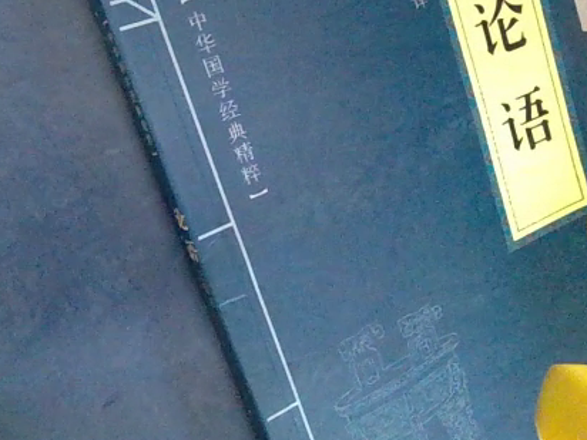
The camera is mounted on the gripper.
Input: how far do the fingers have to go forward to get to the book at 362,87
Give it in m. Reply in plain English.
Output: Depth-wise, along the approach, the book at 362,87 lies in front of the fingers by 0.07 meters.
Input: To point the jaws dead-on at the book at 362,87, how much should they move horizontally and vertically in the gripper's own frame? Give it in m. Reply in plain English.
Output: To center the book at 362,87 on the tool axis, the gripper moves 0.03 meters right and 0.03 meters up.
